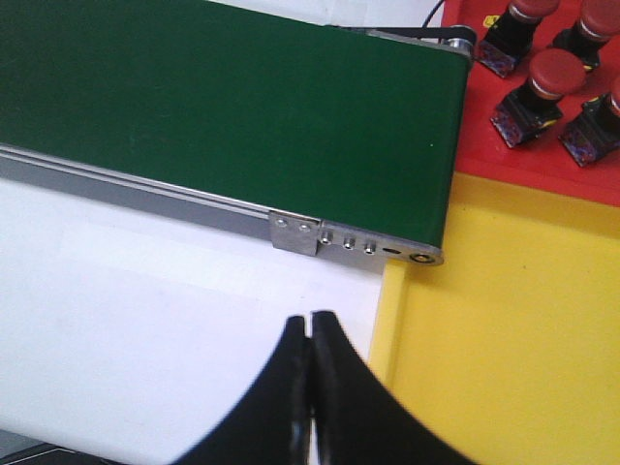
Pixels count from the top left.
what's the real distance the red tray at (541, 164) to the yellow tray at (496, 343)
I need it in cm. 15.4cm
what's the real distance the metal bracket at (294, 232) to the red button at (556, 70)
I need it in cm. 21.3cm
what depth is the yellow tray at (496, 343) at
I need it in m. 0.339m
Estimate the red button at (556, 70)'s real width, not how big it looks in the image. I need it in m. 0.037m
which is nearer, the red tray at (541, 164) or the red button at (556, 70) the red button
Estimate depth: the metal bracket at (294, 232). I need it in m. 0.319m
